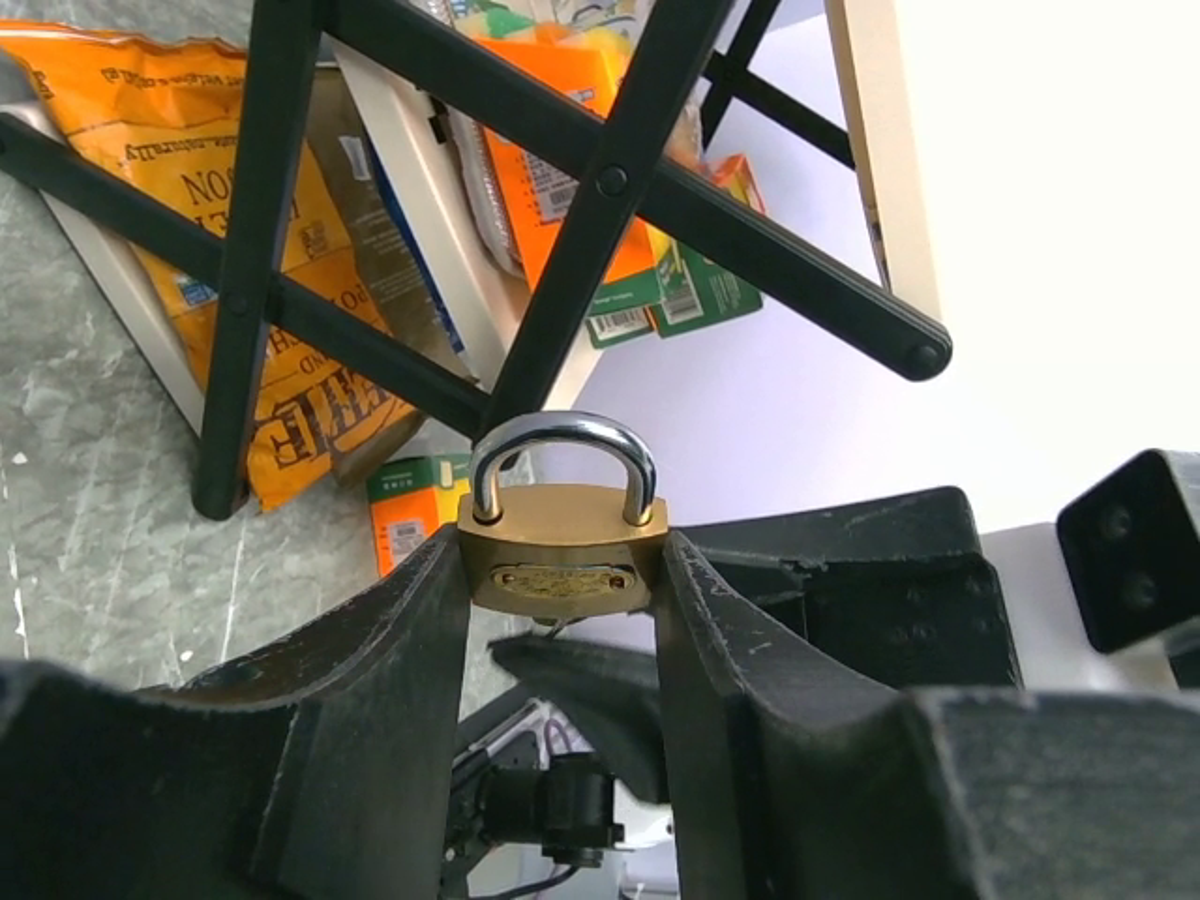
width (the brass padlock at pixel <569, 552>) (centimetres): 3.6
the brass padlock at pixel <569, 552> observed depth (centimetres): 12.1
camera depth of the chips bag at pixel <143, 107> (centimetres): 39.8
